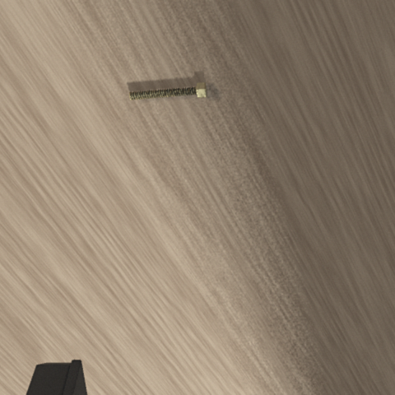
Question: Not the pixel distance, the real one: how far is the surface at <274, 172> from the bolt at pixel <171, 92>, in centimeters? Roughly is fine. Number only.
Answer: 5

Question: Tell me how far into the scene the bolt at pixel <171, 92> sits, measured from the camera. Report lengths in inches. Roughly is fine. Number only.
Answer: 8

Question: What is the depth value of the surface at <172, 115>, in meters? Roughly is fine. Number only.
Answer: 0.21

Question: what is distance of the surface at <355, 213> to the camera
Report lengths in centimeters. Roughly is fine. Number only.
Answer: 23

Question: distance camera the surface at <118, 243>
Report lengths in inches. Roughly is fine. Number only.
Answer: 10

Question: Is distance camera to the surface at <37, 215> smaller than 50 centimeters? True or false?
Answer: true

